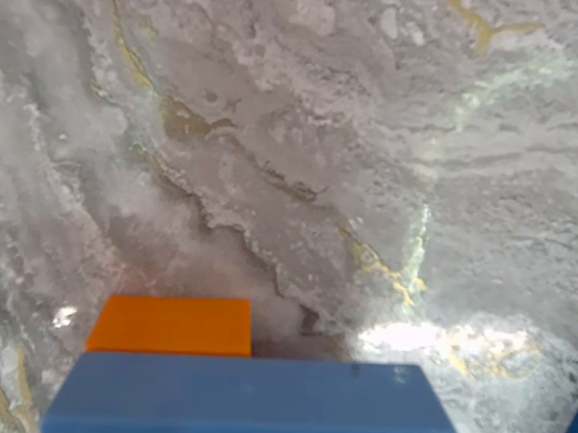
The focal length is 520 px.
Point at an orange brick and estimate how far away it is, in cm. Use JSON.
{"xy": [143, 324], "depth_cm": 10.6}
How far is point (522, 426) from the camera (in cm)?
12.4
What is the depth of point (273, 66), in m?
0.104
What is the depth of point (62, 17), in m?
0.102
